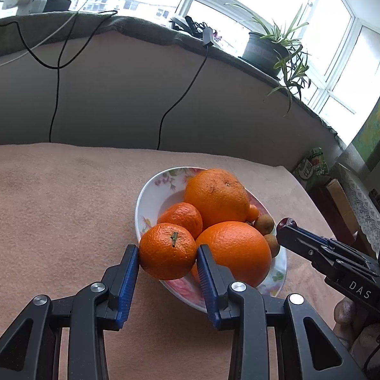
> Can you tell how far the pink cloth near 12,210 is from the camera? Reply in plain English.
It's 13.1 centimetres away.
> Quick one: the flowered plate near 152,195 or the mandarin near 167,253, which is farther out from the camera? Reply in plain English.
It would be the flowered plate.
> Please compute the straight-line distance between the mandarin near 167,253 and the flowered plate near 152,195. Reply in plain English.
Roughly 9.7 centimetres.
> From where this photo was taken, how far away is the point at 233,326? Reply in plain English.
The depth is 6.5 centimetres.
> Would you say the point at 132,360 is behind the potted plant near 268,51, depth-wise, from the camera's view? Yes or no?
no
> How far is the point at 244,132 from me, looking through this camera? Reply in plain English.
53.3 centimetres, roughly.
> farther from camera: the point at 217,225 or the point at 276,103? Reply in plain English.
The point at 276,103.
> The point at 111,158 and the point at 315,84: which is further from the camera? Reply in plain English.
The farther one is the point at 315,84.
